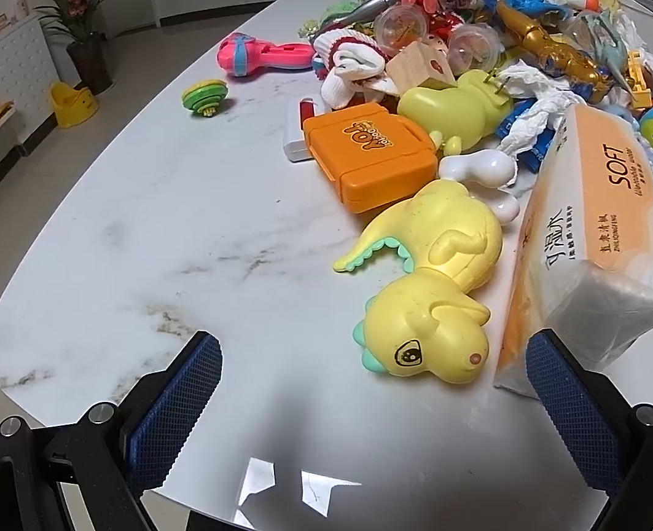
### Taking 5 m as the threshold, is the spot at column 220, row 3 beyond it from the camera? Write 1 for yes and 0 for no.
0

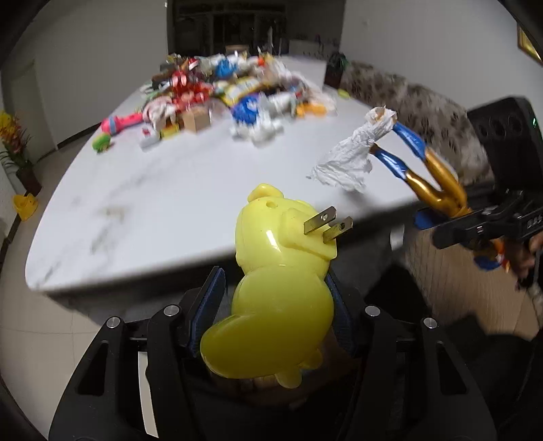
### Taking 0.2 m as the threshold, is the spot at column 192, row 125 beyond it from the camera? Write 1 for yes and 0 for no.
1

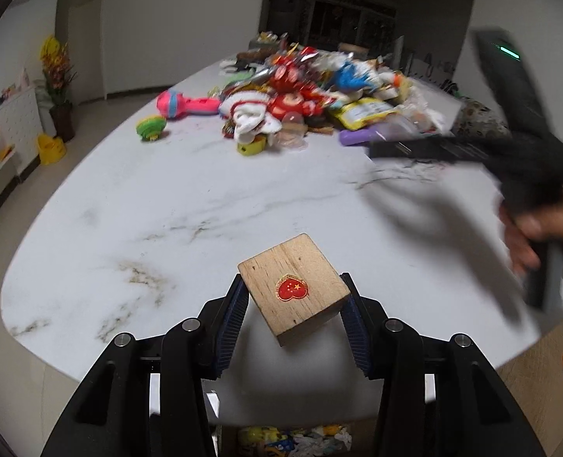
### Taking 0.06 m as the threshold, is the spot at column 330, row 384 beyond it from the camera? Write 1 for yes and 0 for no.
1

